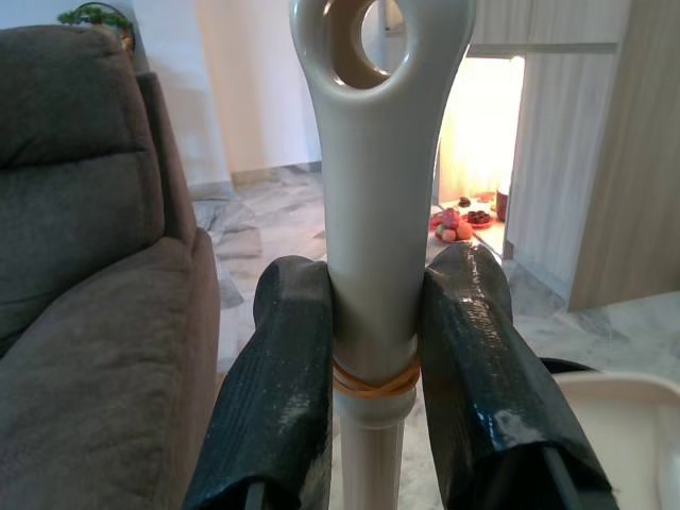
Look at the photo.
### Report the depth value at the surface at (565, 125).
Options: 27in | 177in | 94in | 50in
50in

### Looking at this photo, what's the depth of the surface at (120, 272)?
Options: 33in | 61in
33in

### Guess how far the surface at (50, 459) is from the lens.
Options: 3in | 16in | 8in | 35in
16in

